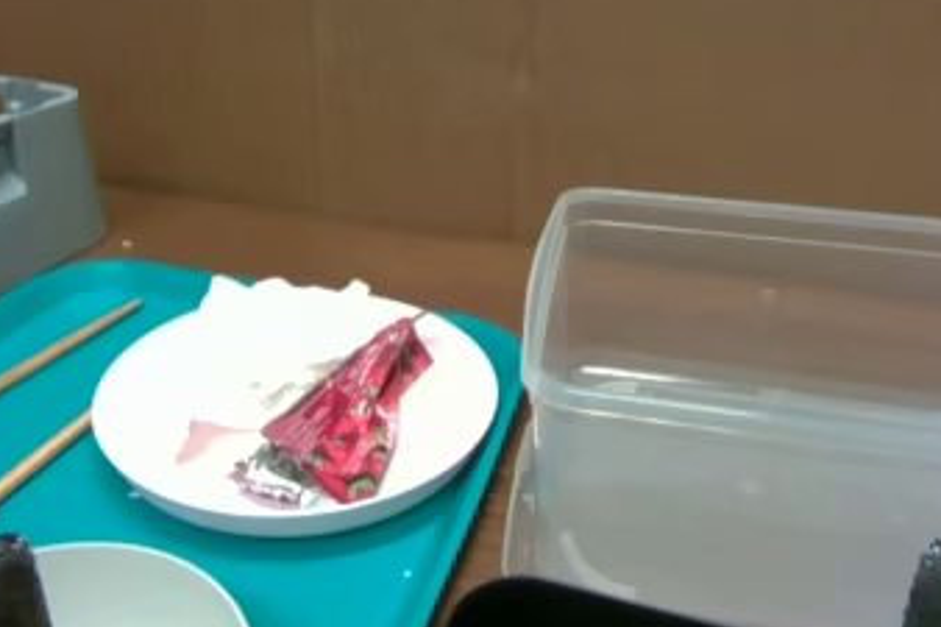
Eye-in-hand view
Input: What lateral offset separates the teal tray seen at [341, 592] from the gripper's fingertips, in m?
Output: Left: 0.050 meters.
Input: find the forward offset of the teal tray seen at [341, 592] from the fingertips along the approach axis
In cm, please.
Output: About 18.3 centimeters.
